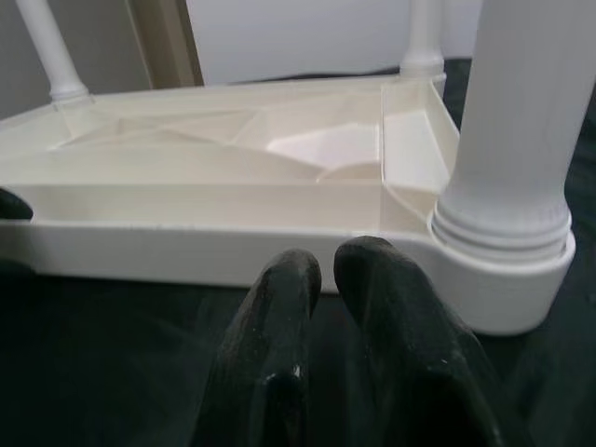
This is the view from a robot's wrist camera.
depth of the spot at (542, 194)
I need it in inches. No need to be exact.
Maybe 4 inches.

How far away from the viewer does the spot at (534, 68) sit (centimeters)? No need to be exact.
It's roughly 10 centimeters from the lens.

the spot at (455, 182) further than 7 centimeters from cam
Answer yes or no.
yes

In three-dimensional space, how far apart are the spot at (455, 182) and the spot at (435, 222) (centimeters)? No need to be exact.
About 2 centimeters.

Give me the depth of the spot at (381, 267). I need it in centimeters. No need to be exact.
Looks like 8 centimeters.

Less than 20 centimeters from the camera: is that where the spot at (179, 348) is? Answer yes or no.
yes

